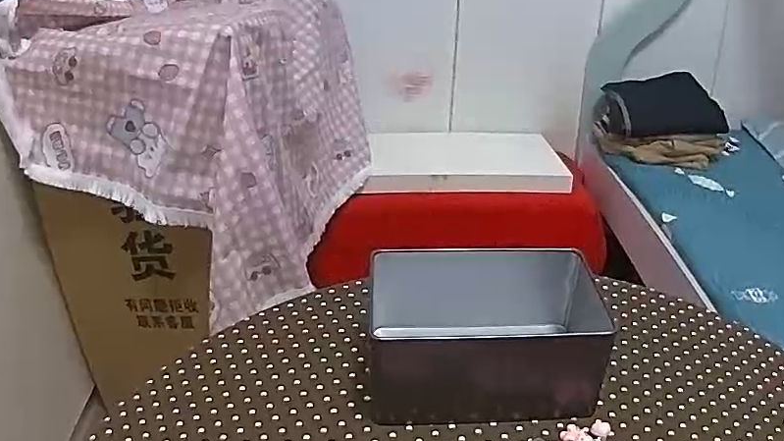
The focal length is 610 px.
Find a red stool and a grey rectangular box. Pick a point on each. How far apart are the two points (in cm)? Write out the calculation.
Red stool: at (377, 221), depth ≈ 145.3 cm
Grey rectangular box: at (475, 336), depth ≈ 33.6 cm
Gap across the image ≈ 21.7 cm
Depth gap = 145.3 − 33.6 = 111.7 cm
Distance = √(gap across the image² + depth gap²) = √(21.7² + 111.7²) = 113.8 cm
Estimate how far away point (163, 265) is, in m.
1.073
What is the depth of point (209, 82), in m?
0.847
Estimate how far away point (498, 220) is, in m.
1.472
